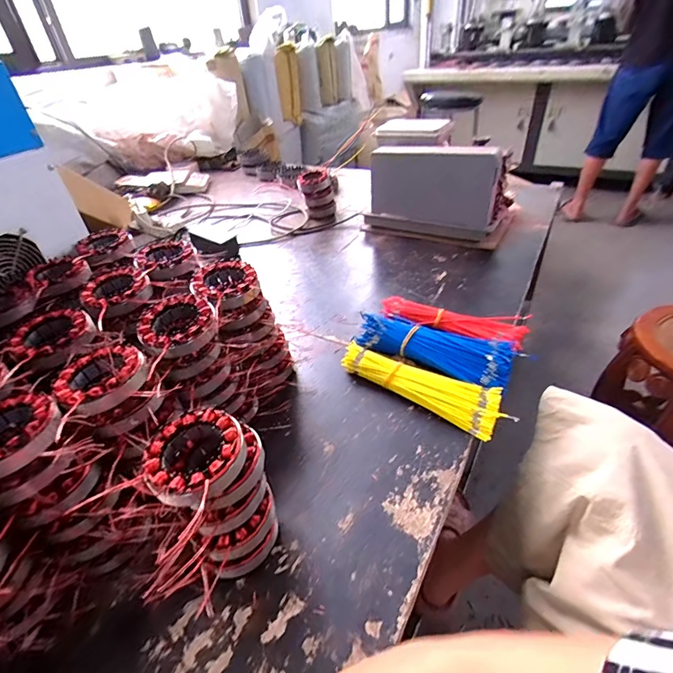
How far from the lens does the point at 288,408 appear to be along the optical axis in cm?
58.3

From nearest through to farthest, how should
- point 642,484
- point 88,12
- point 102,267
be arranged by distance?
point 642,484 → point 102,267 → point 88,12

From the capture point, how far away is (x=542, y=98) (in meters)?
2.24

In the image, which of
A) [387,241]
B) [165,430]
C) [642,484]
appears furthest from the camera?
[387,241]

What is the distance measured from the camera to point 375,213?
1021 mm

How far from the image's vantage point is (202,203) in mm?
1270

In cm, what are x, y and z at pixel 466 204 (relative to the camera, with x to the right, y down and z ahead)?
(29.4, -29.9, 88.3)

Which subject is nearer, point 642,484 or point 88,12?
point 642,484

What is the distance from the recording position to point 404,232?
0.98 metres

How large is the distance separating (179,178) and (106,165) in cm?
37.9

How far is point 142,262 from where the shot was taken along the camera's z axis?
0.57 m

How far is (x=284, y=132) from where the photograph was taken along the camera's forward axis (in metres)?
2.05

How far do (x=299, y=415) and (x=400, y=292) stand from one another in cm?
35.2

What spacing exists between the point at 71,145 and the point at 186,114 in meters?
0.44

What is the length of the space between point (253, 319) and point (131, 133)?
1.40 meters

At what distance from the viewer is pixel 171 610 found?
1.279 ft

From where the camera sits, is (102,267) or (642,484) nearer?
(642,484)

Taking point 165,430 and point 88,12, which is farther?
point 88,12

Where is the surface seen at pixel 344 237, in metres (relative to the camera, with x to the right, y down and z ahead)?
(0.022, -0.269, 1.057)

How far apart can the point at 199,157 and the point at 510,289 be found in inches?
53.91

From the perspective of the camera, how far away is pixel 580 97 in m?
2.04

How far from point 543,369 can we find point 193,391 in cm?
133.3

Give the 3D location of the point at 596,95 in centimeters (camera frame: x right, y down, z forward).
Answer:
(127.9, -118.4, 192.2)
